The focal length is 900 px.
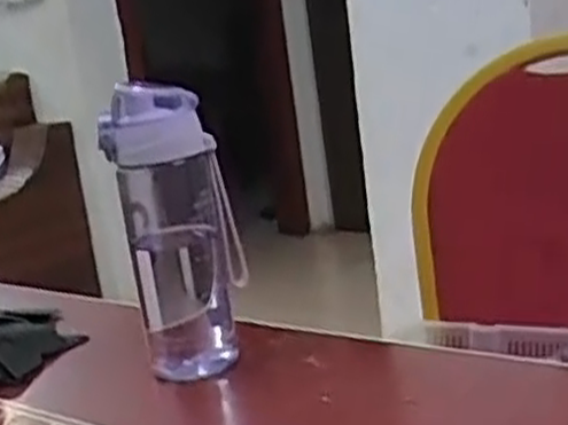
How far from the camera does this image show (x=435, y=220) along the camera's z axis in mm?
1263

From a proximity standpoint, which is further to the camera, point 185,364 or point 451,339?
point 451,339

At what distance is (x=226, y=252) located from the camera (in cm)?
68.7

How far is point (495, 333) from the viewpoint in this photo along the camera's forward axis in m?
1.172

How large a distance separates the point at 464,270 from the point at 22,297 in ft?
2.109

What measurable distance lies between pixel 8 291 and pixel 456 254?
0.631 metres

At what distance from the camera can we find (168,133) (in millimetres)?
670

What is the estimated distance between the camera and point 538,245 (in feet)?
4.181

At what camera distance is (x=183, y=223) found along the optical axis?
69.6 centimetres

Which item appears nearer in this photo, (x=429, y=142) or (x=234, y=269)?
(x=234, y=269)

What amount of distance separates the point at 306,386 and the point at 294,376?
0.063 ft

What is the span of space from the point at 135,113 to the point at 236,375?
0.207 meters

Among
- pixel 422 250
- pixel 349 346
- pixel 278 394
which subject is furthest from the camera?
pixel 422 250

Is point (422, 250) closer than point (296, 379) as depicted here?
No

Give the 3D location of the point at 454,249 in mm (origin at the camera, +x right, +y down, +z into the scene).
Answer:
(246, 53, 1292)

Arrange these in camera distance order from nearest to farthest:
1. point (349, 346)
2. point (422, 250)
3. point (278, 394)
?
point (278, 394) < point (349, 346) < point (422, 250)

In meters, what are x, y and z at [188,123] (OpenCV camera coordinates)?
(-0.071, -0.067, 0.672)

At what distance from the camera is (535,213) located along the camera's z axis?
4.039 feet

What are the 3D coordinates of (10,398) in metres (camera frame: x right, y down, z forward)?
(-0.211, 0.144, 0.694)

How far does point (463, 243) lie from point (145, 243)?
70.7 cm

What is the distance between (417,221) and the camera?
4.069ft

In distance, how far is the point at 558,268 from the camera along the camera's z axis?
1.323 metres
